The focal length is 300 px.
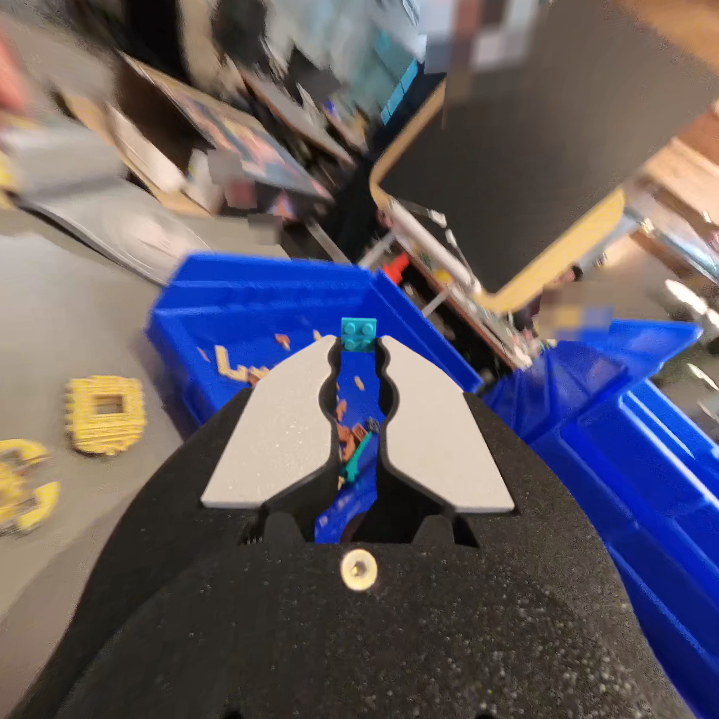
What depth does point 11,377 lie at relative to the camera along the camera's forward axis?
19.0 centimetres

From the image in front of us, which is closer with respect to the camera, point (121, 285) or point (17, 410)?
point (17, 410)

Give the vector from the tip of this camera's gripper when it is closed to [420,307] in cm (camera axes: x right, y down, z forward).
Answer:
(53.3, -44.6, 248.1)

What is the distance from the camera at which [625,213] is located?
187.38 inches

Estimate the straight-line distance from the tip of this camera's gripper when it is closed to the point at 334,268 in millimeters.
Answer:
222

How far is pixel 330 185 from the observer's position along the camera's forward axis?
12.488 ft

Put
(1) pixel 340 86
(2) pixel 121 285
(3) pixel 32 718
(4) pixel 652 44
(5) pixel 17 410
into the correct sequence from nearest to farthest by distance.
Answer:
(3) pixel 32 718 < (5) pixel 17 410 < (2) pixel 121 285 < (4) pixel 652 44 < (1) pixel 340 86

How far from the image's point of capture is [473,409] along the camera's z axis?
0.292ft

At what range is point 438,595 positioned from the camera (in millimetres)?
47

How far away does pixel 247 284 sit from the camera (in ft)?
0.871

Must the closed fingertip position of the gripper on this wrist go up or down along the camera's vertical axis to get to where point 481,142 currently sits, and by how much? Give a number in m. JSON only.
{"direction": "up", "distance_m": 0.329}

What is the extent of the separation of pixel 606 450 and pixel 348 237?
1.386 metres

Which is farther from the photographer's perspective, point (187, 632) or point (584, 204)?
point (584, 204)

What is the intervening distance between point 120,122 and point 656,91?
745 millimetres

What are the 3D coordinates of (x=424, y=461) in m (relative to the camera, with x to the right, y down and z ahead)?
(0.016, 0.025, 0.073)

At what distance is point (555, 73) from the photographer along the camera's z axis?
45.0 centimetres

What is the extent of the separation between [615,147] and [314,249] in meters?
0.491

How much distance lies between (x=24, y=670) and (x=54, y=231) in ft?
1.052

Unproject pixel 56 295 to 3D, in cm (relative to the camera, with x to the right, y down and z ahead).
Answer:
(-24.1, -5.1, 24.0)

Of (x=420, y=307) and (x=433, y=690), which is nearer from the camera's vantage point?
(x=433, y=690)

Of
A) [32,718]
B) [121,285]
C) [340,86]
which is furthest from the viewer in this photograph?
[340,86]

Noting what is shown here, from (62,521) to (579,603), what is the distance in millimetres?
232

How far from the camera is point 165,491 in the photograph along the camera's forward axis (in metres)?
0.065

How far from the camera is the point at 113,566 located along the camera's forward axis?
5.3 cm

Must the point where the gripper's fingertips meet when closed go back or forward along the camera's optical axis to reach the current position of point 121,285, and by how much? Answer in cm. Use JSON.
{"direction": "forward", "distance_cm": 13.7}

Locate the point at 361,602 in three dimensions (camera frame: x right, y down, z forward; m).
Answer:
(0.000, 0.037, 0.046)

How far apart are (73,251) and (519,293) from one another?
1.786 feet
